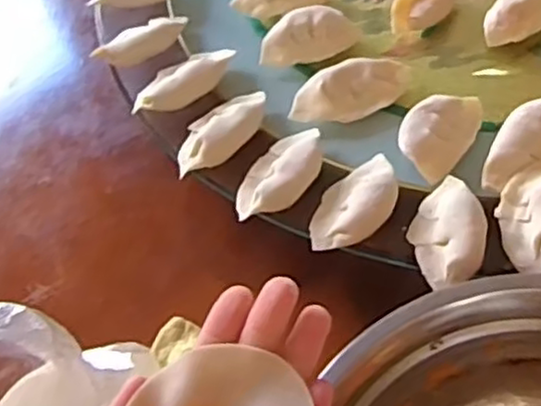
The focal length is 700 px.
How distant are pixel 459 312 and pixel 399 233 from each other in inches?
2.56

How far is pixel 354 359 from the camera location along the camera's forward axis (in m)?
0.339

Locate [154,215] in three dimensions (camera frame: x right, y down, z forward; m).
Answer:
(-0.073, 0.007, 0.482)

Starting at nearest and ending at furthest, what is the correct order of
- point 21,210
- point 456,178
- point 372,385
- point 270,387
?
1. point 270,387
2. point 372,385
3. point 456,178
4. point 21,210

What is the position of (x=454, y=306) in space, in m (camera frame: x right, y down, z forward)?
(0.092, 0.052, 0.344)

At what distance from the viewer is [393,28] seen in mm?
480

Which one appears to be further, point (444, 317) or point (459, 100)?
point (459, 100)

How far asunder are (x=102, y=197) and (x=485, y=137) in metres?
0.261

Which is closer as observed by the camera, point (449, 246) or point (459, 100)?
point (449, 246)

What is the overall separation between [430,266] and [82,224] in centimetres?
24.1

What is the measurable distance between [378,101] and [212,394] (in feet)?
0.781

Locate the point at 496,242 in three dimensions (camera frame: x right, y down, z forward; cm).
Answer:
(12.4, 2.2, 37.4)

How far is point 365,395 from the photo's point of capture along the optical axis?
0.343 m

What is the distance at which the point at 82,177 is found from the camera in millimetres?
520

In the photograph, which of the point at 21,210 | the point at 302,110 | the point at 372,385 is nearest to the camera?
the point at 372,385

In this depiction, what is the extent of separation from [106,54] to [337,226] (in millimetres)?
213

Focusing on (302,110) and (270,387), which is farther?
(302,110)

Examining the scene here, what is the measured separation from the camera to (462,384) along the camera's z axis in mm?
365

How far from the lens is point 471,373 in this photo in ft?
1.192

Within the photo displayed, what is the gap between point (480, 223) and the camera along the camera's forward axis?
36.8cm

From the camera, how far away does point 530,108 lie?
15.88 inches

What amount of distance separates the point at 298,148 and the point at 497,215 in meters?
0.124

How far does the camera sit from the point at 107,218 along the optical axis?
49.1cm
